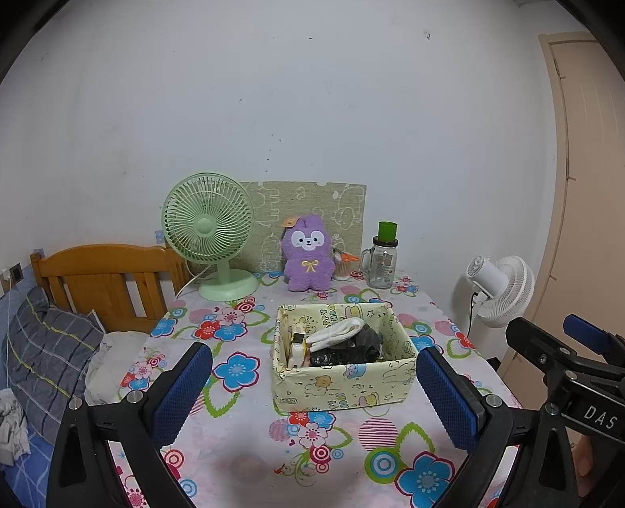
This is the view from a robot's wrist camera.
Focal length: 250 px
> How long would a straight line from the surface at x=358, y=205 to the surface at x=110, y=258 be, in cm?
roughly 88.0 cm
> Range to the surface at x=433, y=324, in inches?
roughly 20.3 in
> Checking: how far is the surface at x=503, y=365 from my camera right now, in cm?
roughly 105.9 cm
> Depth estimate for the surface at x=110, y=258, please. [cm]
roughly 66.2 cm
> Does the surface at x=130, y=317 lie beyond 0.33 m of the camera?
yes
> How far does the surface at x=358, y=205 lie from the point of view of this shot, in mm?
roughly 751 mm
